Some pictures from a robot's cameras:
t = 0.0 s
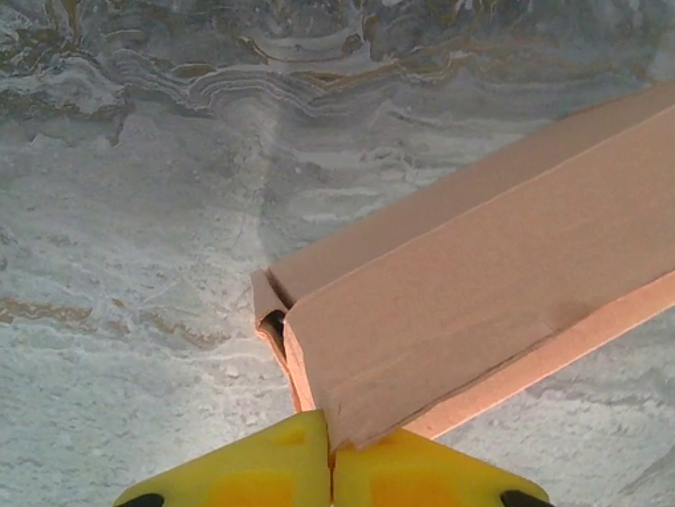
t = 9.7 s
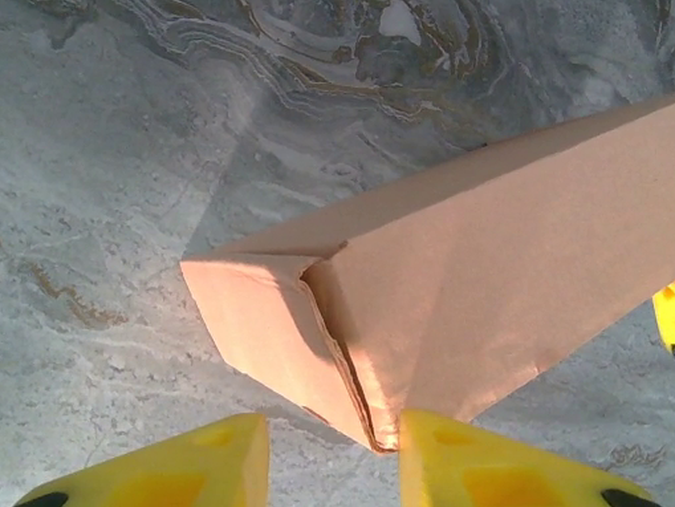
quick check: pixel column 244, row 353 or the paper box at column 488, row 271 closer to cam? The paper box at column 488, row 271
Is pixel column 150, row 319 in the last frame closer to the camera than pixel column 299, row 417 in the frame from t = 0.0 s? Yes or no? No
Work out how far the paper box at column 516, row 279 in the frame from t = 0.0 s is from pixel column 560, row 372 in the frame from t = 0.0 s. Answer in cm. 14.3 centimeters
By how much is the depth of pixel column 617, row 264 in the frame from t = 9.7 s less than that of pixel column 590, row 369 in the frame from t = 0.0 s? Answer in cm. 9.9 centimeters
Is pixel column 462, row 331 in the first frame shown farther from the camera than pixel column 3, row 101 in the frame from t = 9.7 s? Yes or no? No
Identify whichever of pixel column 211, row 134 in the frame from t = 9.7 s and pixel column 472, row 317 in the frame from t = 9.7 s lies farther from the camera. Pixel column 211, row 134 in the frame from t = 9.7 s
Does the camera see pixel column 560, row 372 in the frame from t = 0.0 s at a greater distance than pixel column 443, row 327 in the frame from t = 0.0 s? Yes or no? Yes
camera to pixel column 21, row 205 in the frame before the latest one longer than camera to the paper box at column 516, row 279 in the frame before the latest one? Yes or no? Yes
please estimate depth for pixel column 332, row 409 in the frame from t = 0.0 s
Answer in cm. 8.9 centimeters
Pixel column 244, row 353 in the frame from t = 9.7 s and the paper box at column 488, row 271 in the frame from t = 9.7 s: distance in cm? 7.7 centimeters
